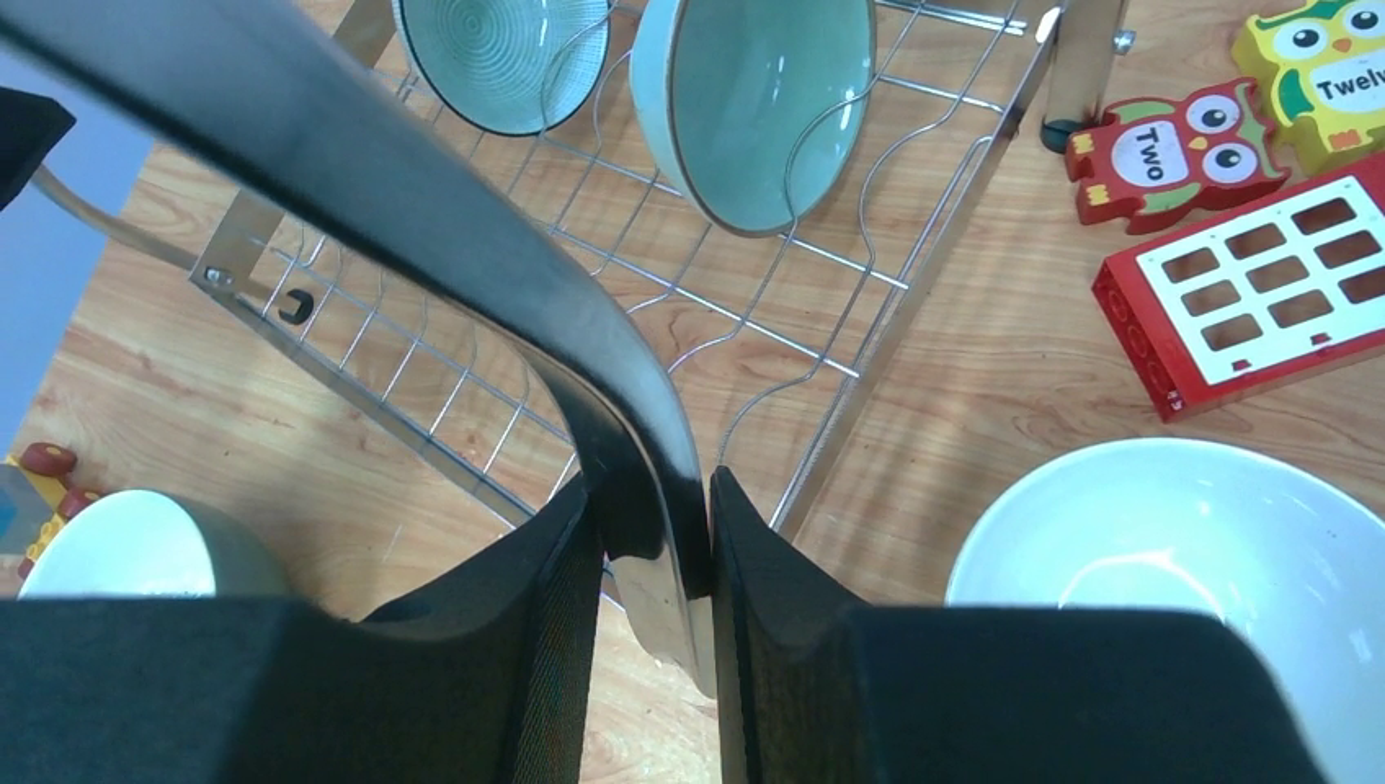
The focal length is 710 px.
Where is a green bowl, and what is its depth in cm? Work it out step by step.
Location: (507, 56)
Endpoints: (417, 67), (601, 67)
Size in pixels = 601 - 417 = 184 px
Physical size ≈ 9.8 cm
Depth = focal length · physical size / size in pixels = 710 · 9.8 / 184 = 37.8 cm
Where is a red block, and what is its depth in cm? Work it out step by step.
Location: (1243, 301)
Endpoints: (1234, 210), (1298, 378)
Size in pixels = √((1298 - 1234)² + (378 - 210)²) = 180 px
Physical size ≈ 6.5 cm
Depth = focal length · physical size / size in pixels = 710 · 6.5 / 180 = 25.6 cm
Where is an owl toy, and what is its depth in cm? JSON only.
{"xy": [1170, 159], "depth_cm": 28.2}
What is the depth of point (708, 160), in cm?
28.9
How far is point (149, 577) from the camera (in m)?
0.407
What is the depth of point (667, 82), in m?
0.239
